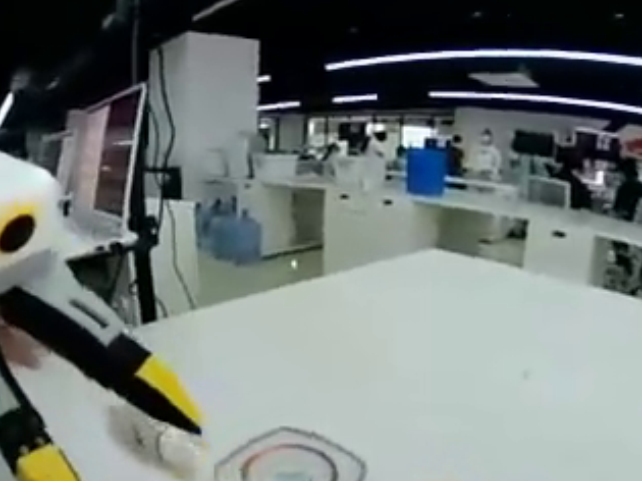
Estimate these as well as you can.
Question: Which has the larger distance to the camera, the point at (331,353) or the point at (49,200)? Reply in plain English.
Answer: The point at (331,353) is further.

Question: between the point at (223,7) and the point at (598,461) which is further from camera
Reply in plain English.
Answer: My answer is the point at (223,7).

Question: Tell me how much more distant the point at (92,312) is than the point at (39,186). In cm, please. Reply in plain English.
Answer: The gap is 4.2 cm.

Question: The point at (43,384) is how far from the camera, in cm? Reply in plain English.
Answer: That's 42.4 cm.

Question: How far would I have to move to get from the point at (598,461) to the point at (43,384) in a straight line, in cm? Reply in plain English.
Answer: About 62.1 cm, straight-line.

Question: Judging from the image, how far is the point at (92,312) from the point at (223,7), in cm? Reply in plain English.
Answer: It's about 453.8 cm.

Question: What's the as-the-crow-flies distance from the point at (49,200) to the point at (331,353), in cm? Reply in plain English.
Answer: About 43.1 cm.

